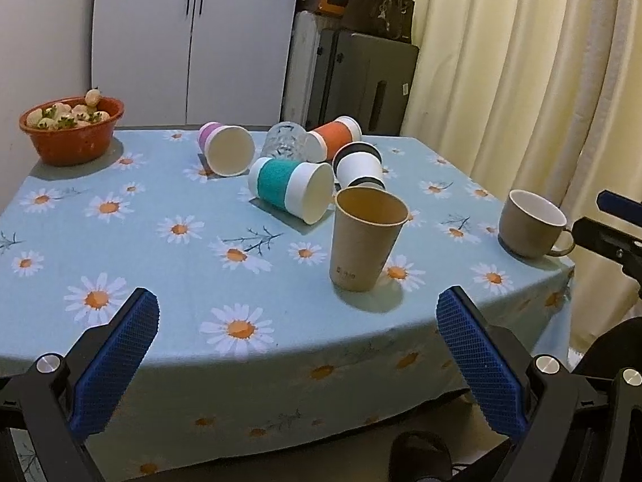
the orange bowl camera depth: 43.2 cm.
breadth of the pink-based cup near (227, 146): 8.1 cm.
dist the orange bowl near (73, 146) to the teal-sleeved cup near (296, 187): 33.6 cm.
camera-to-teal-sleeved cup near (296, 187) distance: 39.8 cm.
